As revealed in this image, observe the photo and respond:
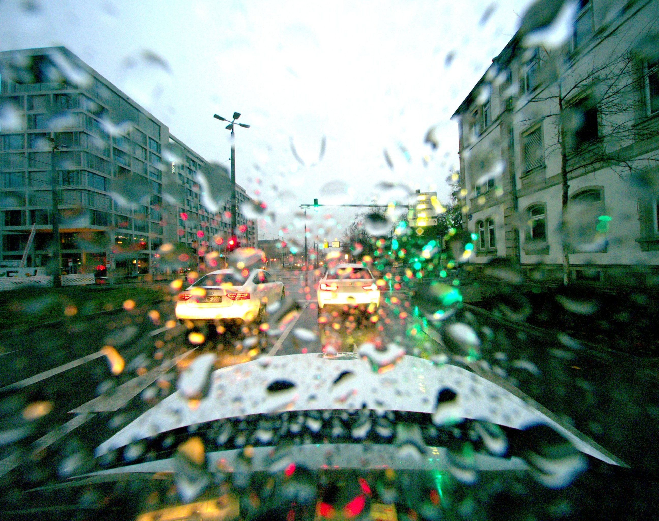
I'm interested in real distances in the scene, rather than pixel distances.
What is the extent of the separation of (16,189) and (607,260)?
229 ft

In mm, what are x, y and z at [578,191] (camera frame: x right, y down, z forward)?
(9688, -2639, 9791)

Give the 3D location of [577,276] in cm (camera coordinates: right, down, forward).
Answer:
(980, 71, 995)

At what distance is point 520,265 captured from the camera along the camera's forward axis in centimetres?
1299

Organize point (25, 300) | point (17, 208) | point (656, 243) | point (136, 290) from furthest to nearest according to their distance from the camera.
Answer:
point (17, 208)
point (136, 290)
point (25, 300)
point (656, 243)

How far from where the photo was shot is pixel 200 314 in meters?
5.14

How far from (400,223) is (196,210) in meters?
67.5

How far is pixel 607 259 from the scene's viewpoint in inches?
348

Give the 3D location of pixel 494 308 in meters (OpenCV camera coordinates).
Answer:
(4.50, 1.36, 6.93)

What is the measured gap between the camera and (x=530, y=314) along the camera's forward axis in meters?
5.81

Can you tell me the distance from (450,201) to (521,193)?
366 cm

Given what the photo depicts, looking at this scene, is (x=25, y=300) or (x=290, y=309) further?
(x=25, y=300)

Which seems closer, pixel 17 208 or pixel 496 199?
pixel 496 199

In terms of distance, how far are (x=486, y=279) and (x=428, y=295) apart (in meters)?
7.35

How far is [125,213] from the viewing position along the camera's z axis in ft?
156

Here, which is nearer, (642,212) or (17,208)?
(642,212)

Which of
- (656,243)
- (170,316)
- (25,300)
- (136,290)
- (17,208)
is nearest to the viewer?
(170,316)

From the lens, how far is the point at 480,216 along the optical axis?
1633 cm

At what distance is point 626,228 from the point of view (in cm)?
818

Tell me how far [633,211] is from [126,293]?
22.3m

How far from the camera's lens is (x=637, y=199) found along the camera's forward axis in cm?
787

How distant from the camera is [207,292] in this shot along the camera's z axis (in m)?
5.27

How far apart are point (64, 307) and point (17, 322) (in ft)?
11.6
